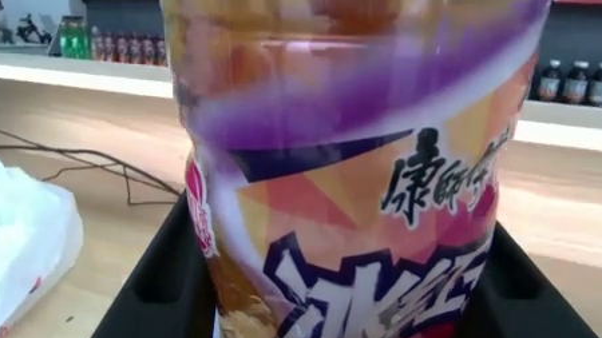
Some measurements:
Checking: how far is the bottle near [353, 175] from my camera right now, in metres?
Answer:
0.064 metres.
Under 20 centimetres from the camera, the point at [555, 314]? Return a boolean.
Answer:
True
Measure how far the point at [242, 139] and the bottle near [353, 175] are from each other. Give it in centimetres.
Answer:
1.7 centimetres.
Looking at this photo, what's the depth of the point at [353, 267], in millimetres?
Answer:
70 millimetres.
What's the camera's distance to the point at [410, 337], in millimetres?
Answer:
80 millimetres.
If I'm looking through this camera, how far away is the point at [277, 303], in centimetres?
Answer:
7.6 centimetres.
